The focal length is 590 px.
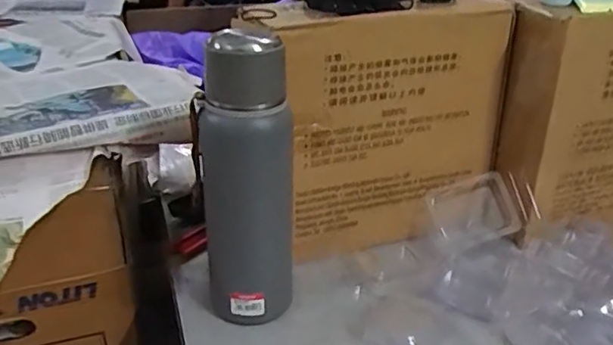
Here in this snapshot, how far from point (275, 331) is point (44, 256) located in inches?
10.64

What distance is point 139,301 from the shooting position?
70.8 centimetres

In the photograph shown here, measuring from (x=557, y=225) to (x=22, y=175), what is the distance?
0.59 m

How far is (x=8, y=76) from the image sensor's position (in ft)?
2.80

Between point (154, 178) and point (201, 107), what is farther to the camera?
point (154, 178)

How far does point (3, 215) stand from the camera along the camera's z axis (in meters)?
0.52

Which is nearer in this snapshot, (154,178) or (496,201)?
(154,178)

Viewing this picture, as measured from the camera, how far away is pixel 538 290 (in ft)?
1.94

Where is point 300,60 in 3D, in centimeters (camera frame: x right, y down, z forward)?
(-0.5, -10.8, 56.7)

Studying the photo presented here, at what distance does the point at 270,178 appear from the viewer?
0.53 m

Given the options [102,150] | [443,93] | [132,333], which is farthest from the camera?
[132,333]

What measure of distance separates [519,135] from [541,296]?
7.35 inches

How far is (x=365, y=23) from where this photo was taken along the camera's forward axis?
0.59 meters

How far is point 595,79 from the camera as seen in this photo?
629 millimetres

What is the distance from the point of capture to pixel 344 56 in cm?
58.5

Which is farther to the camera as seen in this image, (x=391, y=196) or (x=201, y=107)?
(x=391, y=196)

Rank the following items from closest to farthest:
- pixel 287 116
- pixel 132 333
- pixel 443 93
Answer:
pixel 287 116 → pixel 443 93 → pixel 132 333

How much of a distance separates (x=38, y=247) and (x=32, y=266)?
2.6cm

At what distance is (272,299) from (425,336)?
154mm

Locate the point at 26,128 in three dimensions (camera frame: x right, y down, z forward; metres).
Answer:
(-0.270, -0.043, 0.567)

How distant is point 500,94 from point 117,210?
1.494 feet

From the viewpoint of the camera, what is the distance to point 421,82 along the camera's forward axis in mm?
635

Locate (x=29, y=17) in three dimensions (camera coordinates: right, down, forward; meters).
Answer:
(-0.578, -0.323, 1.227)
